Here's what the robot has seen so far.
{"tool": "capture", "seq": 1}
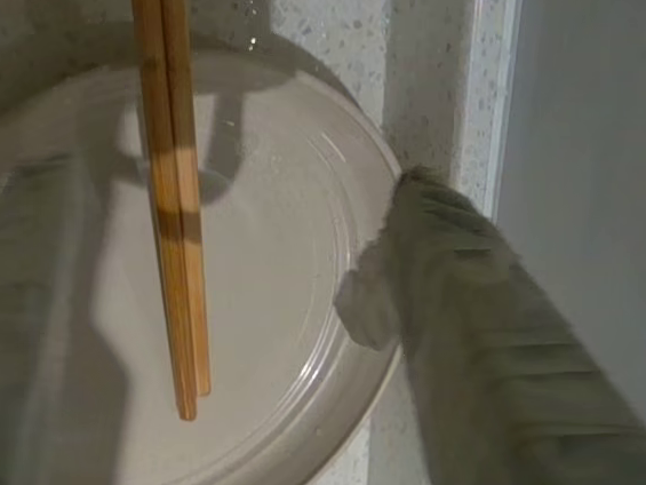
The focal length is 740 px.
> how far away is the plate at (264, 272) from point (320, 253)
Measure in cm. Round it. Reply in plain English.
Going straight from point (320, 253) to the plate at (264, 272) covers 2 cm.
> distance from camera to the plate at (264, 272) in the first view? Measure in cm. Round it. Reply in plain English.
The image puts the plate at (264, 272) in the first view at a depth of 27 cm.
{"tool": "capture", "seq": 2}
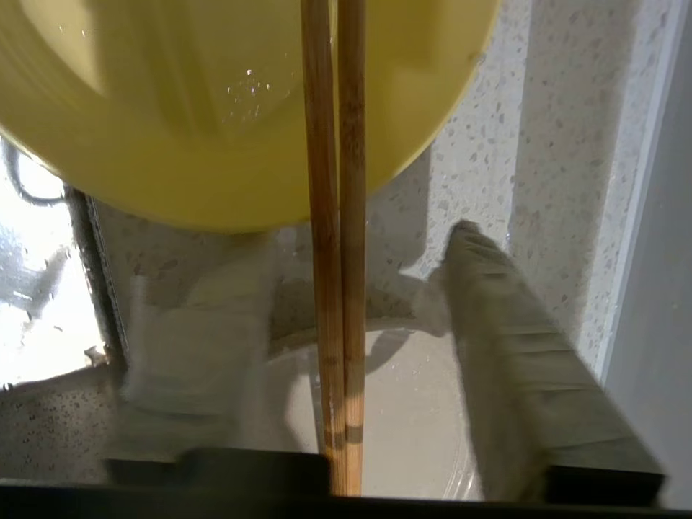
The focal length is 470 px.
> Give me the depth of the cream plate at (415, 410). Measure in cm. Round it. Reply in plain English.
In camera coordinates, the cream plate at (415, 410) has a depth of 20 cm.
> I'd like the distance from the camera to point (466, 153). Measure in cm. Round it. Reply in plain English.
The range from the camera to point (466, 153) is 19 cm.
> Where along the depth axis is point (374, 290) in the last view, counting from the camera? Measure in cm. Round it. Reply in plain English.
In camera coordinates, point (374, 290) in the last view has a depth of 18 cm.
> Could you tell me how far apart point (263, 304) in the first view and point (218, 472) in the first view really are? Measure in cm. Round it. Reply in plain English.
The distance separating point (263, 304) in the first view and point (218, 472) in the first view is roughly 7 cm.
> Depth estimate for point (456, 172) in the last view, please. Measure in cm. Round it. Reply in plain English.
Seen from the camera, point (456, 172) in the last view lies at a depth of 19 cm.
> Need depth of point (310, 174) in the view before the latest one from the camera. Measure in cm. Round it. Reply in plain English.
The depth of point (310, 174) in the view before the latest one is 26 cm.
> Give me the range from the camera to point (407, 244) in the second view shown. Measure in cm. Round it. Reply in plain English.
Along the camera's viewing axis, point (407, 244) in the second view shown is 19 cm out.
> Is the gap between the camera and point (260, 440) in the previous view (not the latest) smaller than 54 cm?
Yes.
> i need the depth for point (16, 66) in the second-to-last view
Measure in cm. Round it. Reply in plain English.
The camera is separated from point (16, 66) in the second-to-last view by 21 cm.
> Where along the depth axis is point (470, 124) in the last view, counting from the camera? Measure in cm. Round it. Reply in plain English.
The image puts point (470, 124) in the last view at a depth of 19 cm.
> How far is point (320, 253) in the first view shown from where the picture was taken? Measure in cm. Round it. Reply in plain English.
Relative to the camera, point (320, 253) in the first view shown sits at a depth of 28 cm.
